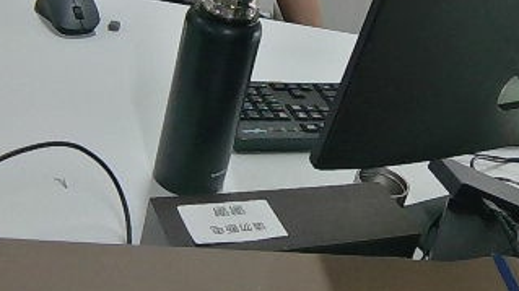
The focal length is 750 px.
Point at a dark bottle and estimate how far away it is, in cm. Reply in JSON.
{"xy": [222, 23], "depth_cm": 66.1}
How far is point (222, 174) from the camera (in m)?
0.747
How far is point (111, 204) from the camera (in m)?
0.695
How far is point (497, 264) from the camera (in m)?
0.596
